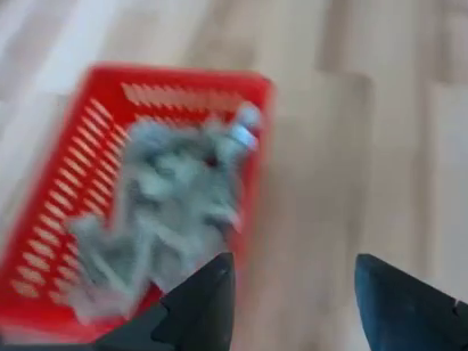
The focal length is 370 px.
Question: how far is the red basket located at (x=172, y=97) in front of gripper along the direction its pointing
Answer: approximately 13.7 cm

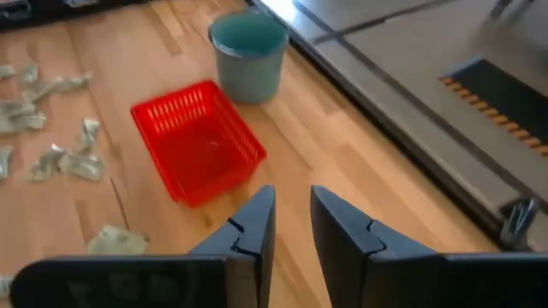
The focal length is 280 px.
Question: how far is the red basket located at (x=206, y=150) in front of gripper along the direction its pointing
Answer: approximately 26.0 cm

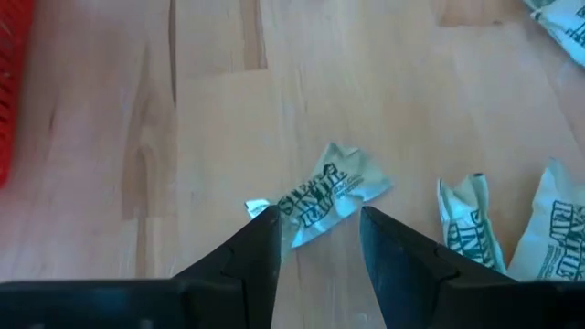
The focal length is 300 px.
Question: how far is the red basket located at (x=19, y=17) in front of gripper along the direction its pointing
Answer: approximately 5.7 cm

